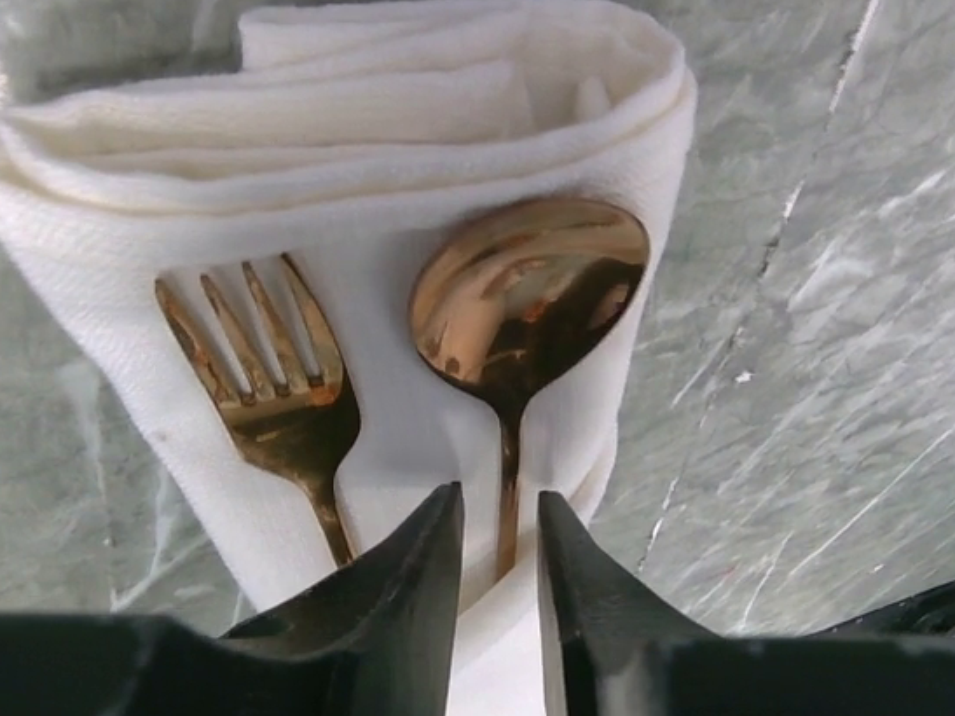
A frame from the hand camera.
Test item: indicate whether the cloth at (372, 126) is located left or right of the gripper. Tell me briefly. Easy: left.
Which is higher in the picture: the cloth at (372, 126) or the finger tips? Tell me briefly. The cloth at (372, 126) is higher in the picture.
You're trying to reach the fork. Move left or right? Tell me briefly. Left for the fork.
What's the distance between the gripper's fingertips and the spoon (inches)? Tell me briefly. My estimate: 2.3 inches.
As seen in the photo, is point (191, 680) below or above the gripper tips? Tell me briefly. In the photo, point (191, 680) is below the gripper tips.
